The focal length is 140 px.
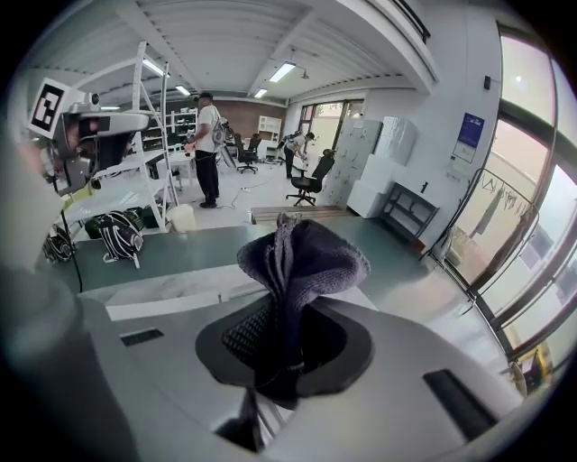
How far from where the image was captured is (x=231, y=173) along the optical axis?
3451mm

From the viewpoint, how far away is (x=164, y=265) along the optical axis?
0.825 meters

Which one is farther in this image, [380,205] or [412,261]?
[380,205]

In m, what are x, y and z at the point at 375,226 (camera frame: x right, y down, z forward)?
(1.324, 0.014, 1.891)

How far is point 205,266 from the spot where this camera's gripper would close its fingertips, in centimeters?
106.4

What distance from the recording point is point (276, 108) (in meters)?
4.597

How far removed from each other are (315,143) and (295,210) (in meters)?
2.531

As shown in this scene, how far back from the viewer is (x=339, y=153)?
242.2 centimetres

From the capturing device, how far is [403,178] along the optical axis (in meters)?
1.671

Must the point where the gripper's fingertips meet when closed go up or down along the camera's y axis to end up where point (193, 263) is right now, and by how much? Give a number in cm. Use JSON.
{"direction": "down", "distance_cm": 23.6}

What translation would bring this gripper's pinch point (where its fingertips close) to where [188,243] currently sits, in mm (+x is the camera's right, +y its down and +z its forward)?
(-886, 100, 947)

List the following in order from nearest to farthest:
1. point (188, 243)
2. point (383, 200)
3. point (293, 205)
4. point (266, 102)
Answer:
point (188, 243) < point (383, 200) < point (293, 205) < point (266, 102)

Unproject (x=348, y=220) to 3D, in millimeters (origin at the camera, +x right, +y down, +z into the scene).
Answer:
(861, -79, 1888)

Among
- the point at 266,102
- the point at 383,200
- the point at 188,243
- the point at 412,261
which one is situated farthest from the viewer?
the point at 266,102

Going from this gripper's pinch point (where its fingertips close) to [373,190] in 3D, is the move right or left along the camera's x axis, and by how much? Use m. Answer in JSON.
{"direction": "right", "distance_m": 1.266}

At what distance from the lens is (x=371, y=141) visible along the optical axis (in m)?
1.748

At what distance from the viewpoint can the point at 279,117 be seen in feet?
15.995

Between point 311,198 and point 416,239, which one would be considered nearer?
point 416,239

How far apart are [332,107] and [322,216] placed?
11.342 ft

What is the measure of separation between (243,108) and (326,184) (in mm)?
4827

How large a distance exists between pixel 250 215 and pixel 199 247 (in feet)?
3.729

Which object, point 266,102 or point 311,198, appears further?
point 266,102

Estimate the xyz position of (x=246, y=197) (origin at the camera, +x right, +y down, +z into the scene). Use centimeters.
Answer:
(-82.3, -56.0, 255.0)

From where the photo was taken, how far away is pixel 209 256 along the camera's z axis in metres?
1.001

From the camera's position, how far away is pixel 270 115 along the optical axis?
15.458 feet

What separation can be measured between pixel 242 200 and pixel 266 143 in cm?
399.8

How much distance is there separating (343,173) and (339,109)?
2.194 meters
